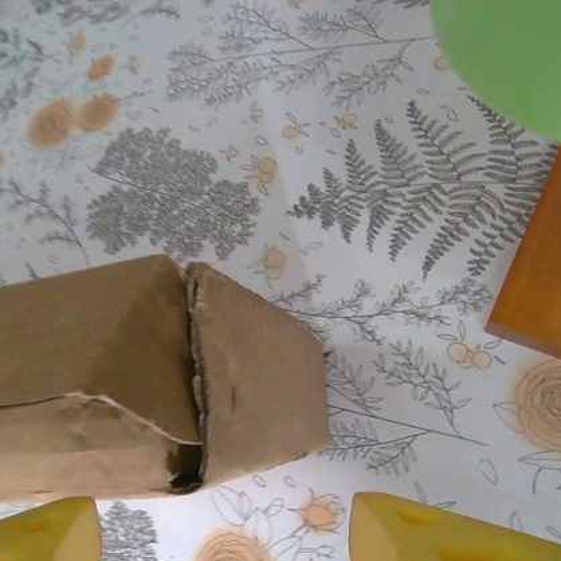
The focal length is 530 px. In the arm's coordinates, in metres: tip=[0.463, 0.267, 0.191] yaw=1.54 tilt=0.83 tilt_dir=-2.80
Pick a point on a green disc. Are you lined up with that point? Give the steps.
Green disc: at (550, 61)
Spot straight below the gripper: (358, 502)
Gap right in the picture ≈ 0.060 m
Gap up in the picture ≈ 0.065 m
Picture right, in the arm's axes = (cos(yaw), sin(yaw)) = (cos(1.54), sin(1.54)) = (0.031, 1.000)
Picture up, in the arm's axes = (-sin(yaw), cos(yaw)) = (-1.000, 0.031)
Move = gap right × picture right + gap up × picture up = 0.060 × (0.031, 1.000) + 0.065 × (-1.000, 0.031) = (-0.063, 0.062) m
Target = tip + move = (0.463, 0.267) + (-0.063, 0.062) = (0.400, 0.329) m
Length of the move = √((-0.063)² + 0.062²) = 0.088 m
Lined up (within 0.02 m)? 0.088 ≥ 0.02, so no
